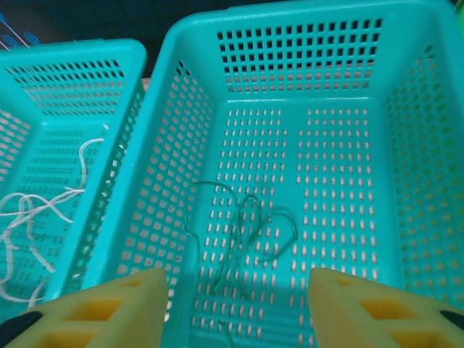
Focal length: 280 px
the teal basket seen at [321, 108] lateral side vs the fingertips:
right
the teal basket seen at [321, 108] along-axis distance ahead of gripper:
0.271 metres
